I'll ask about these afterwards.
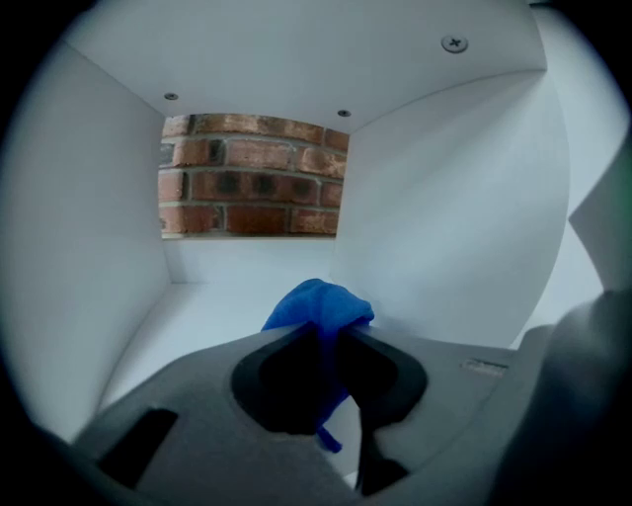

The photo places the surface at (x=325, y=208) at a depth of 31 cm.
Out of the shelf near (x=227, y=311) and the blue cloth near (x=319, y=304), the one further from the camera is the shelf.
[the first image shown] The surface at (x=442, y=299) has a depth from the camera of 9 cm.
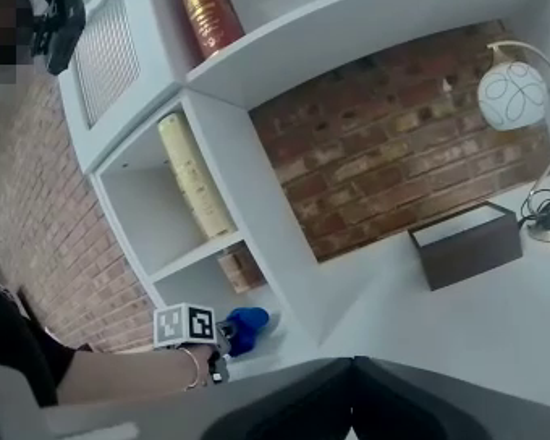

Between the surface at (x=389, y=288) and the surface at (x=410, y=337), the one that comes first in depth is the surface at (x=410, y=337).
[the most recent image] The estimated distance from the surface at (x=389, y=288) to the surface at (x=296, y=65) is 51 cm.
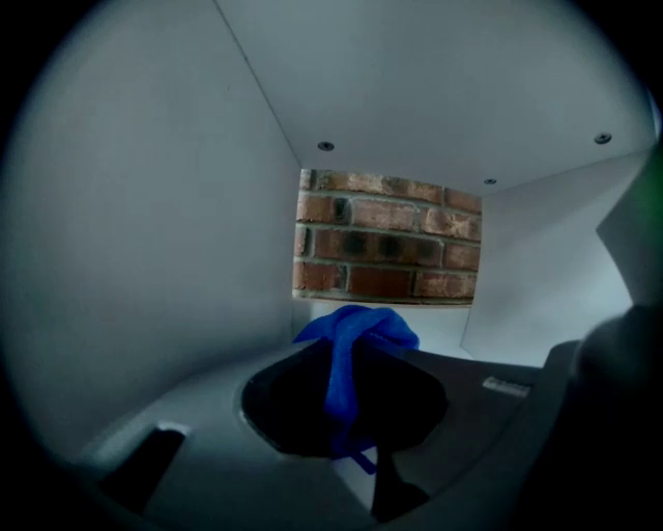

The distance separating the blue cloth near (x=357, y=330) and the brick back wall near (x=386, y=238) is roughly 21 cm.
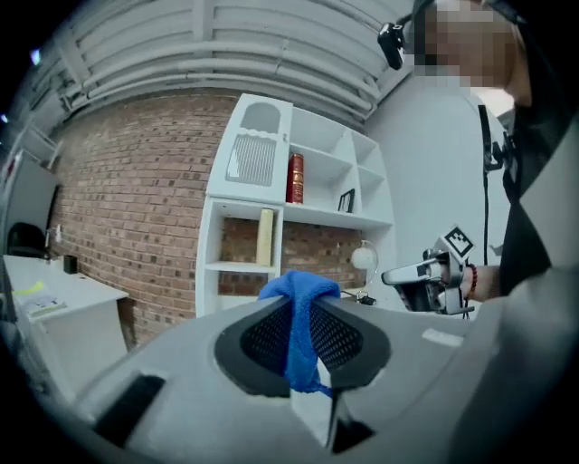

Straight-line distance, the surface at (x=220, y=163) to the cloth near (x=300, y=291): 57 cm.
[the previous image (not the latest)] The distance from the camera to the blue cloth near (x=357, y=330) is 10 cm.
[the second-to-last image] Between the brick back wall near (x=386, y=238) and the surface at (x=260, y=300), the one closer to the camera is the surface at (x=260, y=300).
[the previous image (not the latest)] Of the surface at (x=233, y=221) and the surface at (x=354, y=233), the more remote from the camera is the surface at (x=354, y=233).
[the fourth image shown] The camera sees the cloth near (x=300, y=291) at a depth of 10 cm.
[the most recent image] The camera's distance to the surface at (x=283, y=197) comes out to 53 cm.
